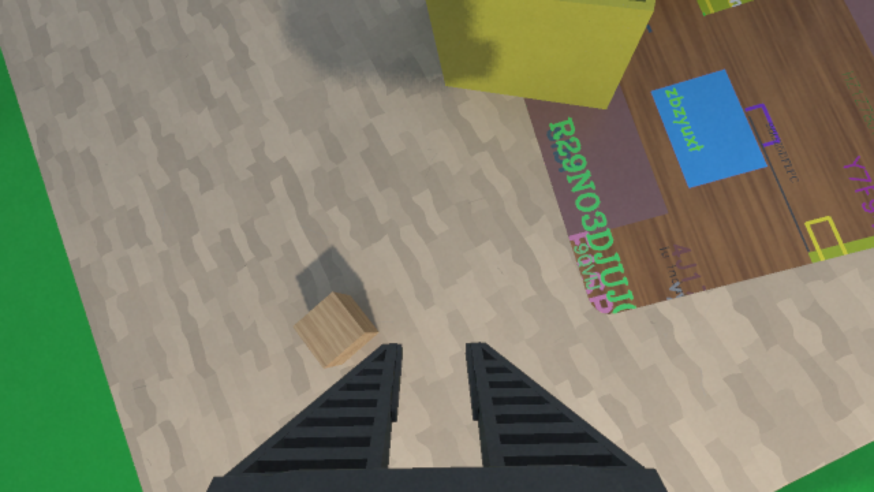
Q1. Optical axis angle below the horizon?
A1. 77 degrees.

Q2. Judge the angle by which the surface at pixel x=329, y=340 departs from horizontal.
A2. 0 degrees.

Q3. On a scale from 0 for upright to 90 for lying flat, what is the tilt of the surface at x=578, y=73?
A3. 0 degrees.

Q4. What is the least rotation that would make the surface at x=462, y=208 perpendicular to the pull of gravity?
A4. 0 degrees.

